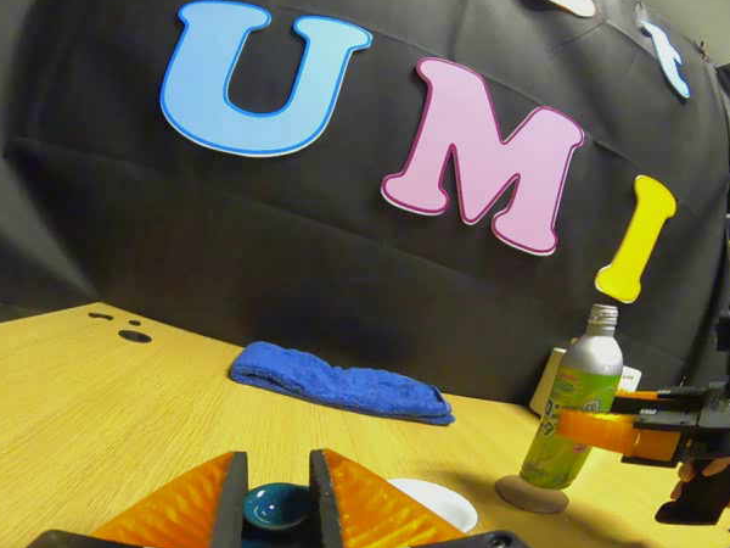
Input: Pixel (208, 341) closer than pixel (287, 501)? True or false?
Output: False
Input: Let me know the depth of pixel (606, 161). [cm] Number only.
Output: 73.5
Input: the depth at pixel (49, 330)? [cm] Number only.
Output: 41.0
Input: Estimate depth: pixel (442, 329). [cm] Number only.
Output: 73.5
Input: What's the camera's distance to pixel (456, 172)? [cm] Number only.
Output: 68.2
